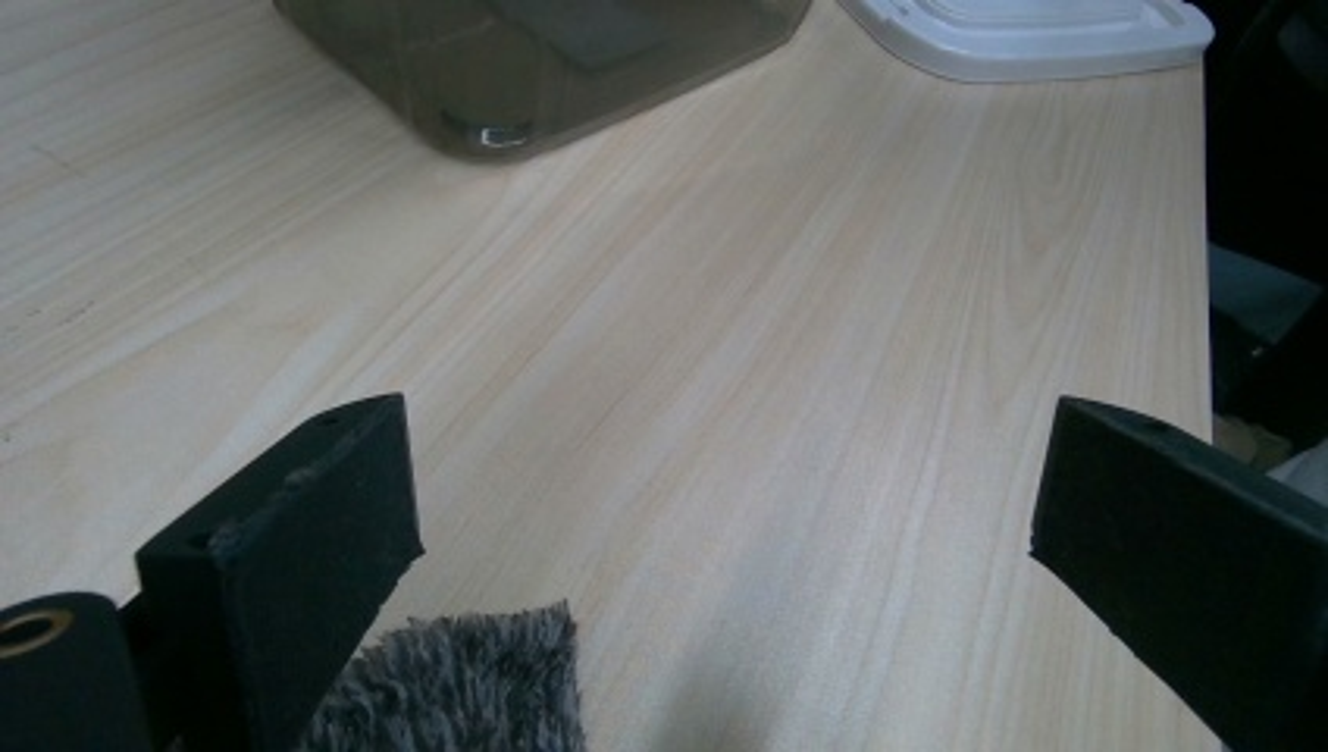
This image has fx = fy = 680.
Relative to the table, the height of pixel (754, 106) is 0.0 centimetres.
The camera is 14.6 centimetres above the table.
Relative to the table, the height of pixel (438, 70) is 2.8 centimetres.
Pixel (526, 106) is 2.0 centimetres above the table.
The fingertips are 5.4 centimetres off the table.
